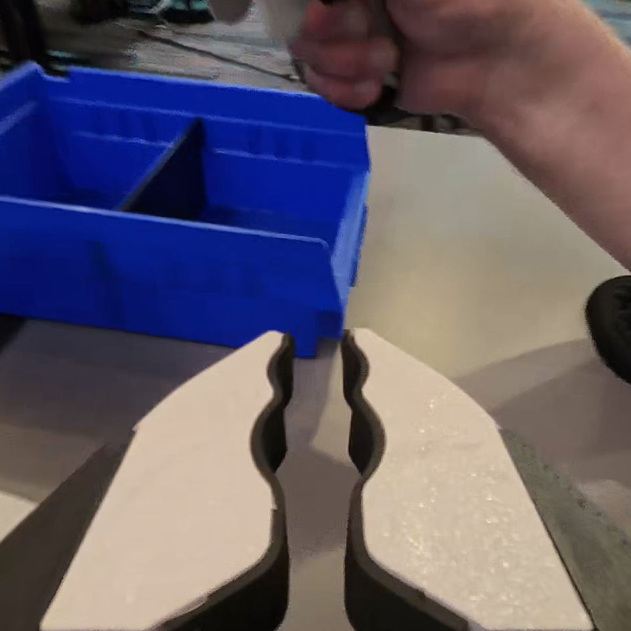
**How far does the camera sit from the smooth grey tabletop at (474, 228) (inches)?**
Estimated at 20.1 in.

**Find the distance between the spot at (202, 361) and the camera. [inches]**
Approximately 14.1 in.

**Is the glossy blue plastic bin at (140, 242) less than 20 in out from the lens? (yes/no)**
yes

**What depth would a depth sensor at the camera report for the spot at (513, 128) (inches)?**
12.2 in, roughly.

